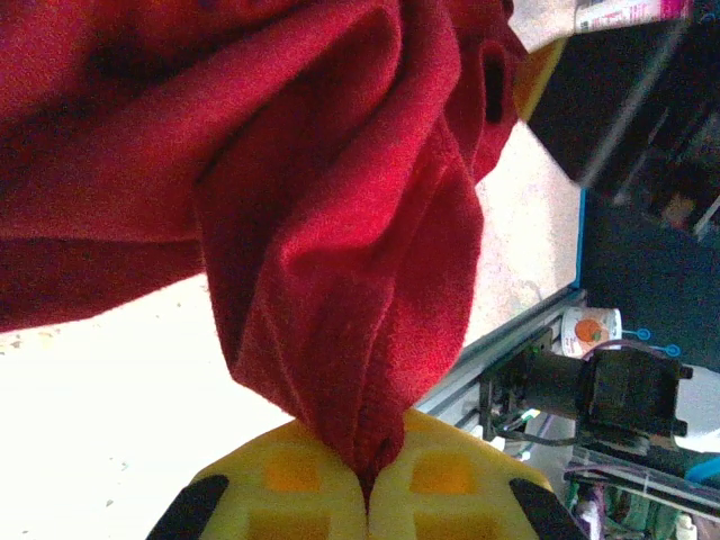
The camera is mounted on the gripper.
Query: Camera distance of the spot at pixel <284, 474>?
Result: About 67 mm
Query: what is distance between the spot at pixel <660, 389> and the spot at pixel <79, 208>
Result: About 437 mm
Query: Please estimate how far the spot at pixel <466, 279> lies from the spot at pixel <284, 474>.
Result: About 49 mm
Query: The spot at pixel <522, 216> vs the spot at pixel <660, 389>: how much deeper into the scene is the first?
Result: About 83 mm
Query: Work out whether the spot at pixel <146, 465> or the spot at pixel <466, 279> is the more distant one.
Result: The spot at pixel <146, 465>
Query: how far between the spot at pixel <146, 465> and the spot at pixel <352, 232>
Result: About 136 mm
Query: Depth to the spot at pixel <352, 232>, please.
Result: About 82 mm
